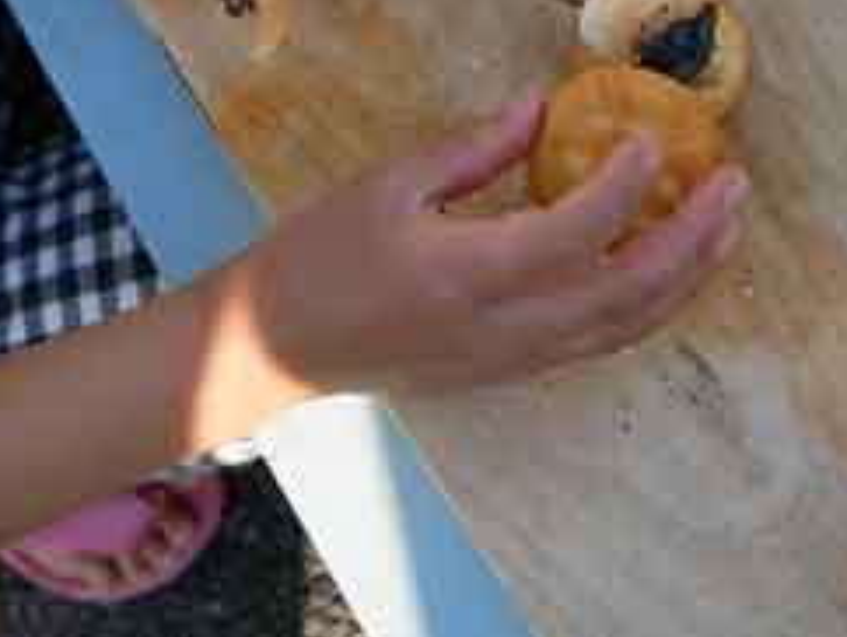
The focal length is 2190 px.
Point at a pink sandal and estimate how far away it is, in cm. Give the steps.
Position in the image: (120, 544)
Endpoints: (15, 572), (222, 509)
Apparent size = √((222 - 15)² + (572 - 509)²) = 216 px
Actual size ≈ 8.5 cm
Distance from the camera = focal length × actual size / apparent size = 2190 × 8.5 / 216 = 86.2 cm
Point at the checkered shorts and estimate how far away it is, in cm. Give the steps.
Position in the image: (33, 229)
Endpoints: (8, 22), (33, 344)
Apparent size = √((33 - 8)² + (344 - 22)²) = 323 px
Actual size ≈ 10.0 cm
Distance from the camera = focal length × actual size / apparent size = 2190 × 10.0 / 323 = 67.8 cm
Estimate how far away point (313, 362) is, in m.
0.542
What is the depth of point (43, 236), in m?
0.679
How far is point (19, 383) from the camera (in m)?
0.558
